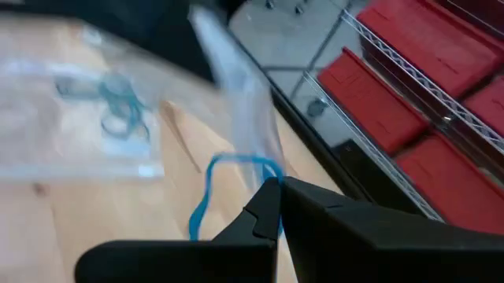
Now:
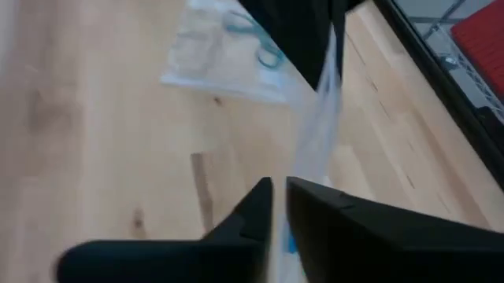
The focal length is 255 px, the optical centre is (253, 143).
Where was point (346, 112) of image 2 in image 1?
[212, 174]
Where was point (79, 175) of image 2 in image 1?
out of view
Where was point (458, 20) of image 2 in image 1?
[320, 68]
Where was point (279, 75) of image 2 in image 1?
[128, 144]
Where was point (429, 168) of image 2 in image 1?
hidden
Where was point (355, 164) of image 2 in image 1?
hidden
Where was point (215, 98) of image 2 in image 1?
[36, 187]
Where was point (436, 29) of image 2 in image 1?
[306, 77]
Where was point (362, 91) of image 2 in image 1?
[230, 148]
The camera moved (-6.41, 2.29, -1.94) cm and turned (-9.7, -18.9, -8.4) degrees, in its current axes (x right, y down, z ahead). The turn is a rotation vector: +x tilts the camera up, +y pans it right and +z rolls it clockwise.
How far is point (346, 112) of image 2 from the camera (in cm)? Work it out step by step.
Same point in image 1: (212, 174)
Lens distortion: small
Corrected for the turn = (212, 174) rotated by (9.7, 18.9, 8.4) degrees = (296, 130)
Shift in x = 296 - 346 = -50 px
Pixels from centre = 296 - 253 = 43 px
Depth = (focal length * move right - pixels from centre * move ahead) / shift = (255 * (-6.41) - 43 * (-1.94)) / (-50) = (-1634.55 - (-83.42)) / (-50) = -1551.13 / (-50) = 31.0 cm
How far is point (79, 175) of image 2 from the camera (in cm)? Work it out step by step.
Same point in image 1: out of view, so can't triangulate
Estimated depth ≈ 21.2 cm
